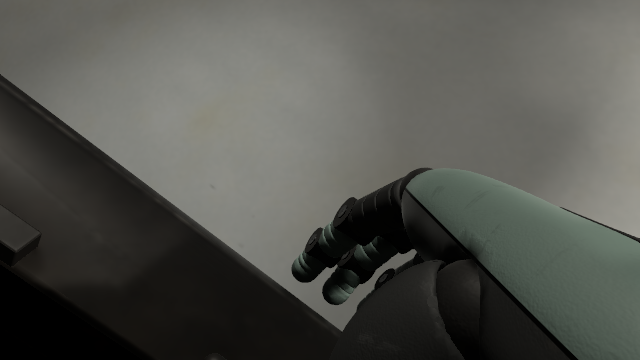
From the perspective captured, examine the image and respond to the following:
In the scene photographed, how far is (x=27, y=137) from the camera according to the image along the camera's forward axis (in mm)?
127

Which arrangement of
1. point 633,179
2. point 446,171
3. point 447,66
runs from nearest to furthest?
point 446,171 < point 633,179 < point 447,66

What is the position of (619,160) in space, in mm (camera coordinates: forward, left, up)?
(657, -507, 33)

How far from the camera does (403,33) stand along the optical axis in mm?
800

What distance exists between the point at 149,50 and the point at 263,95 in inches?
12.70

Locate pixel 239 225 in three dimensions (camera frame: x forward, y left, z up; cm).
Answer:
(75.5, 15.6, -8.8)

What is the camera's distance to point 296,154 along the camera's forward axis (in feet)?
2.535

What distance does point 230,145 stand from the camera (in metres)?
0.806

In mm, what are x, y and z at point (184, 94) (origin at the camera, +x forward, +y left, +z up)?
(863, 301, 190)

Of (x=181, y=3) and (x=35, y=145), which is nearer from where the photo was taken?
(x=35, y=145)

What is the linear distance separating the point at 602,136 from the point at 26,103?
801 millimetres

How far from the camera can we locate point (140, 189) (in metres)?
0.143

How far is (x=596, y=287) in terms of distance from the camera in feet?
0.175

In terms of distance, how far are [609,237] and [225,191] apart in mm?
755

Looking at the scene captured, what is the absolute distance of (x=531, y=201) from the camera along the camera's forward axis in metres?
0.081

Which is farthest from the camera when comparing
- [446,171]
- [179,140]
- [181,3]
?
[181,3]

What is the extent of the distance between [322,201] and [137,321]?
0.626 metres

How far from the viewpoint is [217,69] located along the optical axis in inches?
34.03

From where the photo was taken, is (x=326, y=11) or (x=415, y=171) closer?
(x=415, y=171)

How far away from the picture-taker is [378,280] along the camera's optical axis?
197 mm

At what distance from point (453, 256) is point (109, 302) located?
95 millimetres

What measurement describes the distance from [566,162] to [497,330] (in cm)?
73.2
